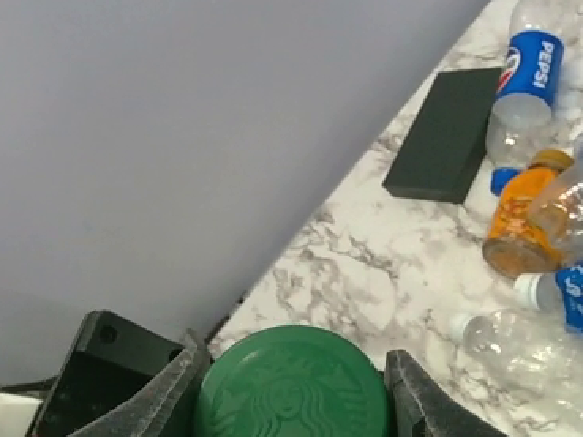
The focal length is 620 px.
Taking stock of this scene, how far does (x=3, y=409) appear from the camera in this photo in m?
0.27

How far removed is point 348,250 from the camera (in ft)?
2.36

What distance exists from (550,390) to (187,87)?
49.6 cm

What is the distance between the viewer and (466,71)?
0.71m

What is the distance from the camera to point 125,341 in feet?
0.92

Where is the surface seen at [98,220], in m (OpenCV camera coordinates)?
(-0.222, 0.003, 0.732)

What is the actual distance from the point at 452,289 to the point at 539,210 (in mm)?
152

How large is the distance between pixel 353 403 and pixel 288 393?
1.3 centimetres

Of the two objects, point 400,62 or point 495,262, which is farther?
point 400,62

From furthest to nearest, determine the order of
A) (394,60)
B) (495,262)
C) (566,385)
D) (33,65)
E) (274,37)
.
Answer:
1. (394,60)
2. (274,37)
3. (33,65)
4. (495,262)
5. (566,385)

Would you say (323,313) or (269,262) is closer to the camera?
(323,313)

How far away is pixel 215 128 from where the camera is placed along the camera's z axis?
0.75 m

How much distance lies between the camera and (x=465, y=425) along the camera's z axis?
9.0 cm

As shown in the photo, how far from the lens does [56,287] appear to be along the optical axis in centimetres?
73.9

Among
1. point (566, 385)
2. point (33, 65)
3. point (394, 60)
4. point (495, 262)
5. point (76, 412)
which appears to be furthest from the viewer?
point (394, 60)

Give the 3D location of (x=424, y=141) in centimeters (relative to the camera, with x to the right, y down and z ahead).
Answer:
(14.8, -8.5, 69.3)

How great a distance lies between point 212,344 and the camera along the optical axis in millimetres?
797

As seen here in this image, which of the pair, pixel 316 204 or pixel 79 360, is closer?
pixel 79 360

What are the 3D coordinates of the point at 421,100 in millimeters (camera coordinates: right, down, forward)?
(161, -145, 776)

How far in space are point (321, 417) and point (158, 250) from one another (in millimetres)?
686

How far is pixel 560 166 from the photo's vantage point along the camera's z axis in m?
0.54

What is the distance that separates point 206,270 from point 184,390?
71.0 cm

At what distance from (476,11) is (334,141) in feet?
0.86
